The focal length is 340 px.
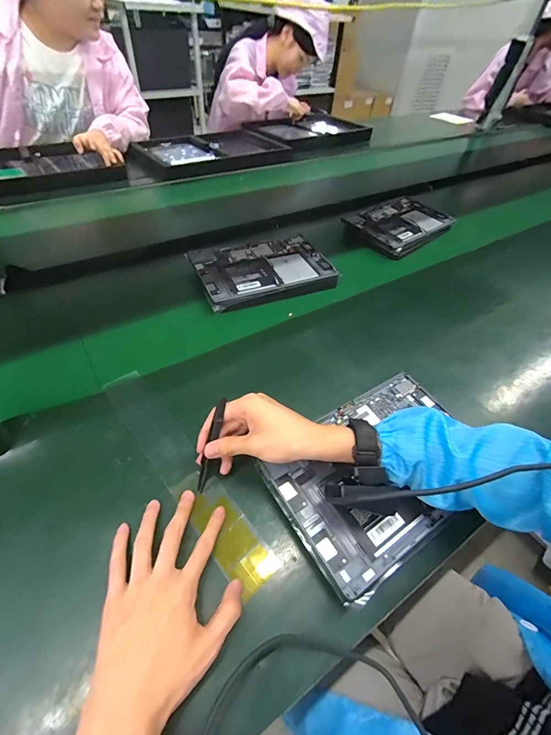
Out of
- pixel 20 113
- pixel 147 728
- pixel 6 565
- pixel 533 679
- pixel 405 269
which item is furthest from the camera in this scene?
pixel 20 113

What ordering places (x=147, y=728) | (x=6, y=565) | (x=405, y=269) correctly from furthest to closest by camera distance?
(x=405, y=269)
(x=6, y=565)
(x=147, y=728)

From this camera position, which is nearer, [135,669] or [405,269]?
[135,669]

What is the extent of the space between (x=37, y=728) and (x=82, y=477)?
0.658ft

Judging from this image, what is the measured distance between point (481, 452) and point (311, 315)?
1.094ft

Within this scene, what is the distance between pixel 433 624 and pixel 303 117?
1.673 m

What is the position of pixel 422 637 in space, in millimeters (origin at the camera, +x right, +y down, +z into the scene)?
(204, 375, 467)

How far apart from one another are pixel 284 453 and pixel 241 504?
89mm

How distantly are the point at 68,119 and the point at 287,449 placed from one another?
1267 millimetres

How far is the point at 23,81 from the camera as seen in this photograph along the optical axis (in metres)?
0.938

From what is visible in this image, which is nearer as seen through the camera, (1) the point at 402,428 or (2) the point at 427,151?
(1) the point at 402,428

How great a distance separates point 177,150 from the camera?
3.528 feet

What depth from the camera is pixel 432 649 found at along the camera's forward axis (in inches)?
18.07

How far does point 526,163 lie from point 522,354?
981mm

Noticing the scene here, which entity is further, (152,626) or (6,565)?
(6,565)

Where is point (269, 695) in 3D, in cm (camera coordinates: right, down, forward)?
(-0.5, 27.2, 27.9)

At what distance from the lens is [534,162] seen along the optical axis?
3.854ft

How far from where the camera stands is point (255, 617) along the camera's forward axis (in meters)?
0.315

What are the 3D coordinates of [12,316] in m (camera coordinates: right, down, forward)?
(-0.465, -0.090, 0.595)

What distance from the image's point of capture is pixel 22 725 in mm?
260

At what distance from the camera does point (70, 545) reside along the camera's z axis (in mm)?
343

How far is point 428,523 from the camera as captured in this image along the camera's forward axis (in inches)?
14.01

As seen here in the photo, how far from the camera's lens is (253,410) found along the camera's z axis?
1.167ft
